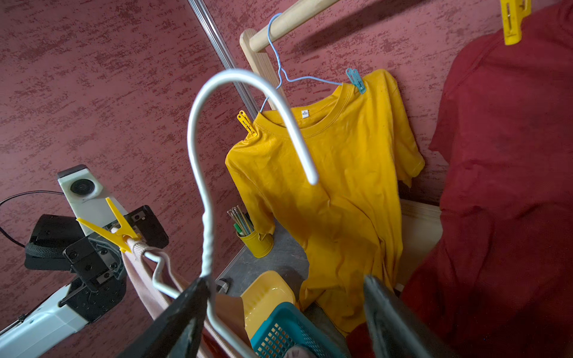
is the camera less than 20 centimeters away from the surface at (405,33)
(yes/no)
No.
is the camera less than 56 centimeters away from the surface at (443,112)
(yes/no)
Yes.
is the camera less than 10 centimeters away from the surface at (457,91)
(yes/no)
No.
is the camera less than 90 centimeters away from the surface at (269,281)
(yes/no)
Yes.
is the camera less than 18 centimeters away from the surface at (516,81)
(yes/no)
No.
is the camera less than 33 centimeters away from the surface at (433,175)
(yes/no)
No.
